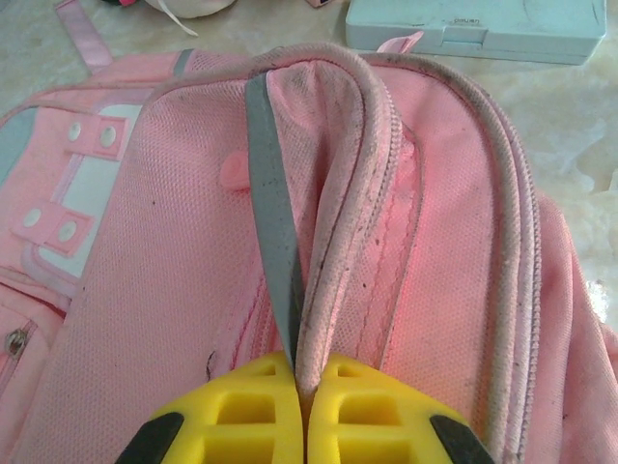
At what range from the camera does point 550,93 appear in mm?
290

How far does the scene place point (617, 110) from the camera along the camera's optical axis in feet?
0.906

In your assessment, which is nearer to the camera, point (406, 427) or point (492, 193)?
point (406, 427)

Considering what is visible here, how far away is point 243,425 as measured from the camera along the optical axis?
61 millimetres

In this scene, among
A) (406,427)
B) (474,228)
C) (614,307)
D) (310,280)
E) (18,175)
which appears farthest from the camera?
(18,175)

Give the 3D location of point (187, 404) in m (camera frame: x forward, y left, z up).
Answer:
(0.067, 0.020, -0.030)

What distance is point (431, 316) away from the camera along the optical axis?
106mm

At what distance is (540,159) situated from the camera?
0.271m

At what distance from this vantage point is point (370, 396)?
72 mm

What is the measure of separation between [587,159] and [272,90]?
250mm

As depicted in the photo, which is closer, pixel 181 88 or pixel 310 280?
pixel 310 280

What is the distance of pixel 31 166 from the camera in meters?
0.262

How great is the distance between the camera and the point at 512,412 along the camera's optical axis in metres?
0.087

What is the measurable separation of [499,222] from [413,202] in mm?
26

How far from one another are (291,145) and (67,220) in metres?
0.188

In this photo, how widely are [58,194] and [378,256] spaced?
231 mm

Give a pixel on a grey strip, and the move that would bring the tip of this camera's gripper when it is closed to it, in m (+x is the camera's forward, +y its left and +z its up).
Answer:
(271, 222), offset (0.016, 0.010, 0.038)

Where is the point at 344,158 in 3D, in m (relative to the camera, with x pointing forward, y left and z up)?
(0.099, -0.011, 0.020)
